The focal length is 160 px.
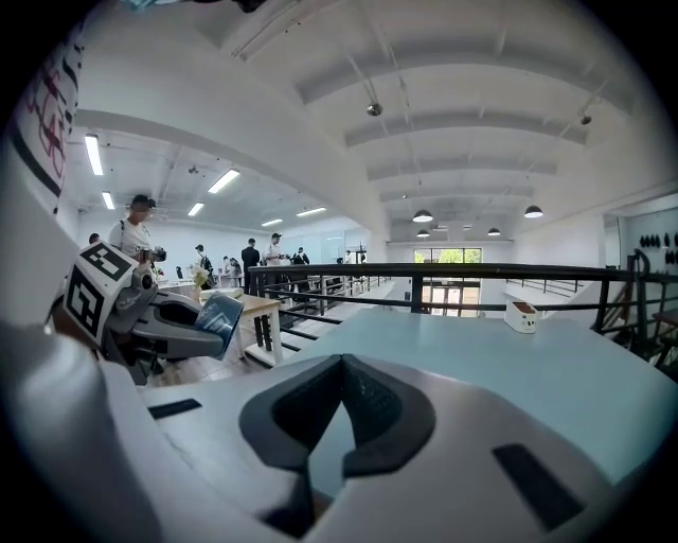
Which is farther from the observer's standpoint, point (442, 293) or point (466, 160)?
point (442, 293)

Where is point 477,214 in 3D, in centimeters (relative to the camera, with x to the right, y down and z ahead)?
(515.8, -215.6, 473.2)

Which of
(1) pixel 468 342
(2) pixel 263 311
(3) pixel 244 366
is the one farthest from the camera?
(3) pixel 244 366

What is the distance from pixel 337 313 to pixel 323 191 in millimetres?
2373

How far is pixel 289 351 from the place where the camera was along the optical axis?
144.9 cm

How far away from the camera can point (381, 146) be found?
3.13 metres

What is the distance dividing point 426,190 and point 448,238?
2.08 metres

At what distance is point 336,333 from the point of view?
0.60 metres

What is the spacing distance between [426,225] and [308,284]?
17.324 feet

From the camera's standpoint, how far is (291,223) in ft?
18.65

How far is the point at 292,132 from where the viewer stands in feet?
5.68

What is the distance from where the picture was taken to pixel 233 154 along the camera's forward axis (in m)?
1.19

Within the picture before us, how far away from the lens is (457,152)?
287.9cm

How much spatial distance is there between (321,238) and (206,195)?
416.1 cm

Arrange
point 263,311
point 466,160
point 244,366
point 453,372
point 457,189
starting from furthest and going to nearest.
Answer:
point 457,189 → point 466,160 → point 244,366 → point 263,311 → point 453,372

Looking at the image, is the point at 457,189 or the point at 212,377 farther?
the point at 457,189

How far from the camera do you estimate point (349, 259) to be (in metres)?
5.11

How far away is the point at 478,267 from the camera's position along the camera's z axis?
0.68 meters

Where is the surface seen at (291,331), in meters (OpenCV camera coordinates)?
(-0.423, 0.523, 1.334)

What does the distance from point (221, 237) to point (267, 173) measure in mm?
4936

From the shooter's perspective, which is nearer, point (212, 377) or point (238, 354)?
point (212, 377)

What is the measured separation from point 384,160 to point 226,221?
563.8 cm

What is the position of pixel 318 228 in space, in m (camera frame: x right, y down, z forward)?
(-0.748, -1.516, 5.426)
